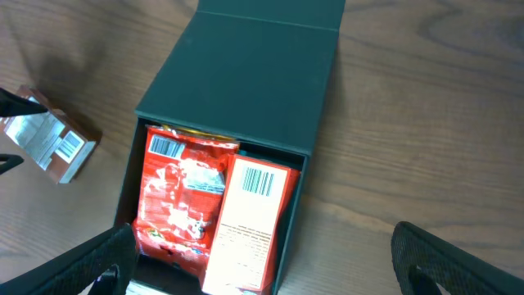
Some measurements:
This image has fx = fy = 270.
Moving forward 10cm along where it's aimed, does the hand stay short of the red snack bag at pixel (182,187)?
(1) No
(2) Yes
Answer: (2)
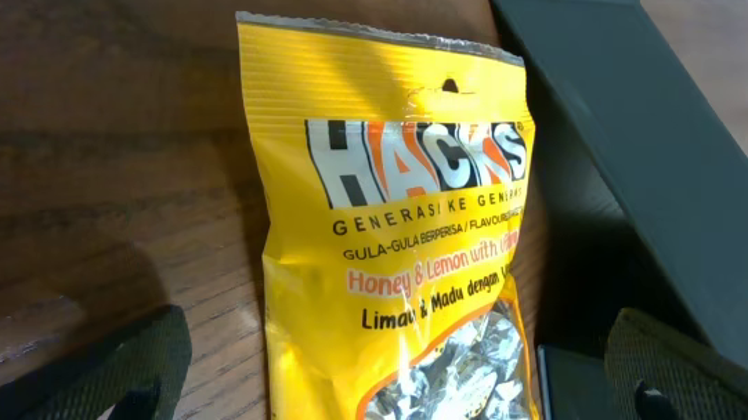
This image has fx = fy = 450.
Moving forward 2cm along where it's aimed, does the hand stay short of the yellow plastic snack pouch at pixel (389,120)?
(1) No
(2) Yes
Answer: (2)
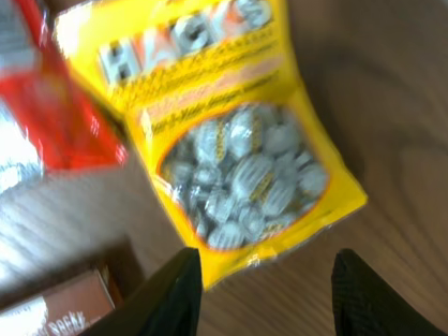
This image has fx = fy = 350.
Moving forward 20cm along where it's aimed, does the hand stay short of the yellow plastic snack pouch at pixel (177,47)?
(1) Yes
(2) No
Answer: (2)
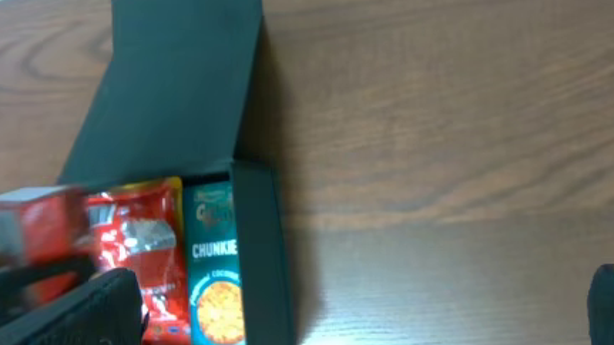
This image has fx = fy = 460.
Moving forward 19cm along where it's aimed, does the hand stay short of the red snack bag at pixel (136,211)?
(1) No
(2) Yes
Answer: (2)
